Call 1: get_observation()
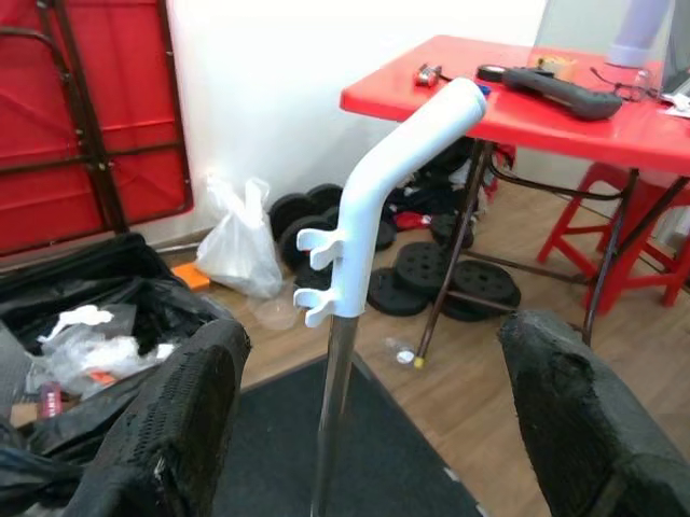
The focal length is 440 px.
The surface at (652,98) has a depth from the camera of 87 cm.
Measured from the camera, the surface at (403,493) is 91 cm away.
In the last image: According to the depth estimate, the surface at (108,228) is 122 cm from the camera.
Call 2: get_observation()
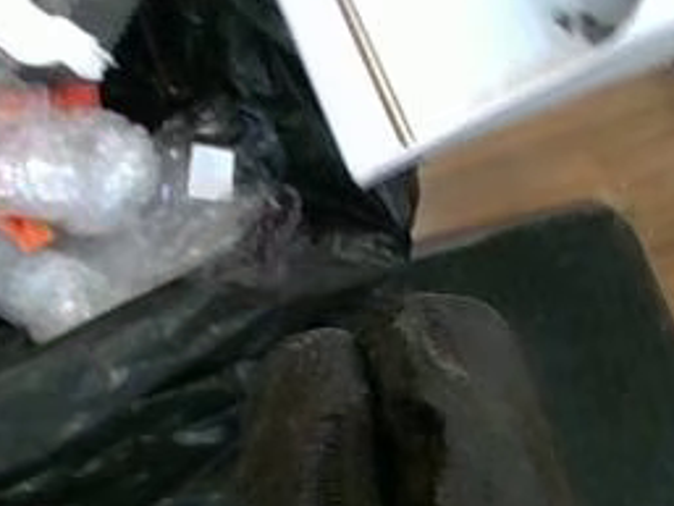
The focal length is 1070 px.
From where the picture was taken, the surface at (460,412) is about 8 cm away.
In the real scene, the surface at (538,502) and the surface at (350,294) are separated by 59 cm, point to point.
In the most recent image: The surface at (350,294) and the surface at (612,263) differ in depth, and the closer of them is the surface at (350,294).
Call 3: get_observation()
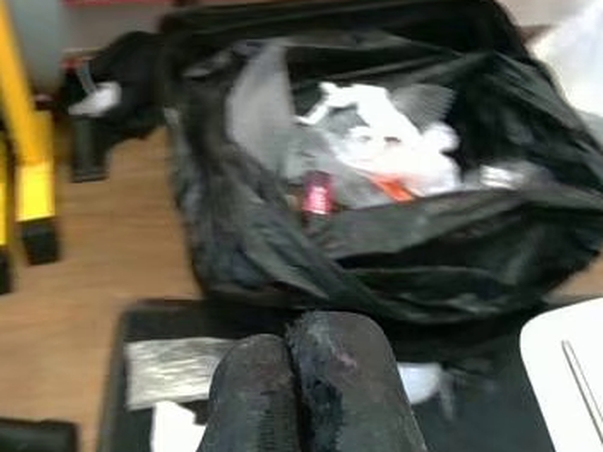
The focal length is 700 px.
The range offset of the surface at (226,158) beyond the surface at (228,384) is 66 cm.
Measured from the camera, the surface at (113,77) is 121 cm away.
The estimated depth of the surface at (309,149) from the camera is 90 cm.
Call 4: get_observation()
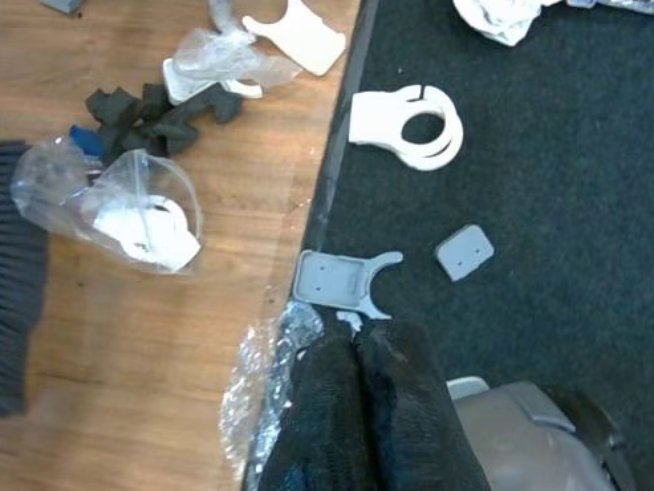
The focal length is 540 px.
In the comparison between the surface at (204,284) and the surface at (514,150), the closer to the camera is the surface at (514,150).
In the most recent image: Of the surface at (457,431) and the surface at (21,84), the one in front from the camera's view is the surface at (457,431).
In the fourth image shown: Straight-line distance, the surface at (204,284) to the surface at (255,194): 8 cm.
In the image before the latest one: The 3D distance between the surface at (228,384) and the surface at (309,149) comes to 83 cm.
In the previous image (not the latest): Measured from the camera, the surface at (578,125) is 85 cm away.
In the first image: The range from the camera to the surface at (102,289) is 96 cm.
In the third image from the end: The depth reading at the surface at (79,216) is 63 cm.
